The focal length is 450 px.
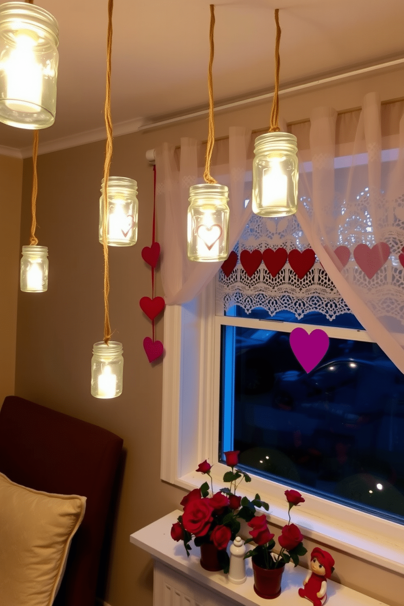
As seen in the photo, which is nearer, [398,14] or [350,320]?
[398,14]

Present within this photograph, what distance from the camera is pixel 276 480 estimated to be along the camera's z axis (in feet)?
6.64

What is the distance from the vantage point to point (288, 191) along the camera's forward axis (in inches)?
34.5

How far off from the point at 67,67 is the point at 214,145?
0.63 meters

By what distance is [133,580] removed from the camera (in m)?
2.25

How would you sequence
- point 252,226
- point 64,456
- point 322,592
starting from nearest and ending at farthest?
point 322,592
point 252,226
point 64,456

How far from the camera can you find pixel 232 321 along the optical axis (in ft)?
6.85

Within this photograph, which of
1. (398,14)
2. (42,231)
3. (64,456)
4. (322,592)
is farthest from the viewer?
(42,231)

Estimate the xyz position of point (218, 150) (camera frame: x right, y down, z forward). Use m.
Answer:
(0.07, -0.63, 1.86)

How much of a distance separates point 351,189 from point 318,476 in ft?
3.92

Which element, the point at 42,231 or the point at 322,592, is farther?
the point at 42,231

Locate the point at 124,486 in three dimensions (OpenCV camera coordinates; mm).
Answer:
(-394, 938, 2305)

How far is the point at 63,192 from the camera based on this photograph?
264 centimetres

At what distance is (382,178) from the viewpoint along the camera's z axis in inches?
57.5

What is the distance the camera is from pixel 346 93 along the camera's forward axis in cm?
158

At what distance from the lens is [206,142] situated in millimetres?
1950

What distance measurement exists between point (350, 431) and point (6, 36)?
1743mm

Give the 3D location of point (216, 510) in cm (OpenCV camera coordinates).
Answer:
(5, 78, 171)

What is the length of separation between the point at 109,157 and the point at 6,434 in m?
2.15

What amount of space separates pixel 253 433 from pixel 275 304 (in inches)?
26.5

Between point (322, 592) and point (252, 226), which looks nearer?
point (322, 592)

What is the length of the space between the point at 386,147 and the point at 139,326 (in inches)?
53.0

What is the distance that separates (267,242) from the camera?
184 centimetres
